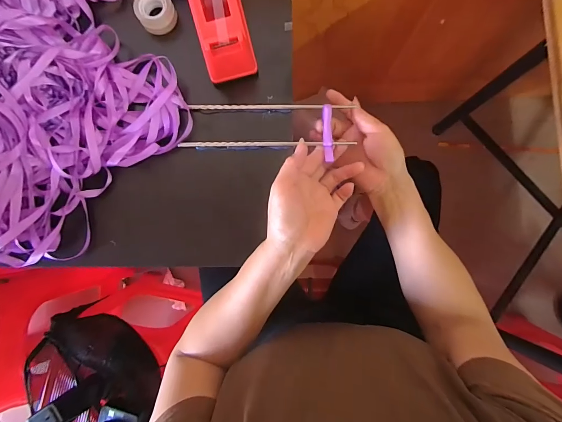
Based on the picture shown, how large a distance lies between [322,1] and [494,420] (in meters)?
0.722

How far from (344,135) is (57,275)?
90.0cm

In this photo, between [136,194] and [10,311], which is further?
[10,311]

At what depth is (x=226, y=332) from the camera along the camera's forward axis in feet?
1.201

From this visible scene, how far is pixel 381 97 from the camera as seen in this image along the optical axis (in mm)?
1128

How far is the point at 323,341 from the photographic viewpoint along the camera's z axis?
1.185 feet

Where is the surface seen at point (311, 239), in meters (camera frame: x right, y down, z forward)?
(0.034, 0.031, 0.341)

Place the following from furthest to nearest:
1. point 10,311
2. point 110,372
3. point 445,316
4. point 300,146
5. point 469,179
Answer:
point 469,179 > point 10,311 > point 110,372 > point 445,316 > point 300,146

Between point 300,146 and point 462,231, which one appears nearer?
point 300,146

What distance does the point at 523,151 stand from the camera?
118.0cm

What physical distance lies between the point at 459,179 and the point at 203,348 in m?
1.393

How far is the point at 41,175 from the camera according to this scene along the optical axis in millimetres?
382

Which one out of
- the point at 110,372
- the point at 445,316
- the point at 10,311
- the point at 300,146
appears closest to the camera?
the point at 300,146

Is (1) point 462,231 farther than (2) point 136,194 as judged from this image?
Yes

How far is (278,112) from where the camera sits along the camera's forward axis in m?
0.403

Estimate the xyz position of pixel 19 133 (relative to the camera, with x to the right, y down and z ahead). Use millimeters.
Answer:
(-293, -87, 350)

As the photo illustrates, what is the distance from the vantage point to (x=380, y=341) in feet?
1.159

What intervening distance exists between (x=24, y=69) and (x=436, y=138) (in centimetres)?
143.6

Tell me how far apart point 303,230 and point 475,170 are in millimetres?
1281

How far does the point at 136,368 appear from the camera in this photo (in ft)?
2.163

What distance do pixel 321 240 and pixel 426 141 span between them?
130.3cm

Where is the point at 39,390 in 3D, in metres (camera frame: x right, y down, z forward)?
(-0.531, 0.392, 0.686)

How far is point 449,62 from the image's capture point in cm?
92.1
